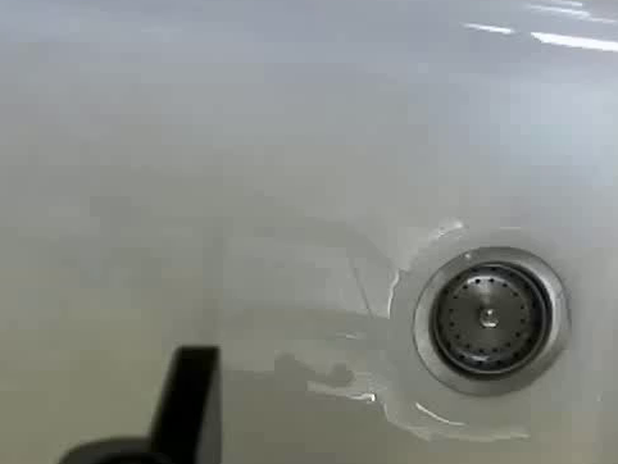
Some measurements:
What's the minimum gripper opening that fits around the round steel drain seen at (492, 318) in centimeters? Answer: 11.0
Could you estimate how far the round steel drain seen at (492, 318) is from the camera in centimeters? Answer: 67.3
